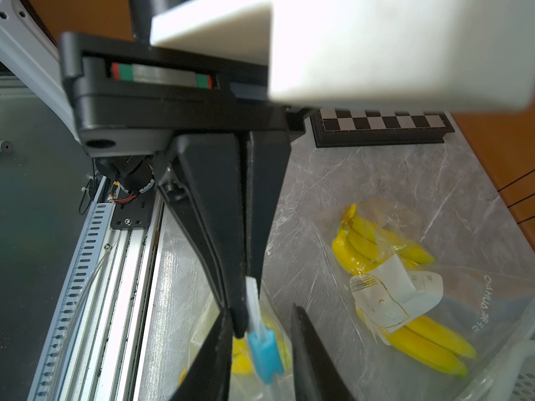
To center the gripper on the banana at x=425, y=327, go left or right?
For the banana at x=425, y=327, it's right.

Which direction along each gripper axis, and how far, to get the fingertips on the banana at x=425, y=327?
Move 0.240 m right, 0.244 m down and 0.165 m forward.

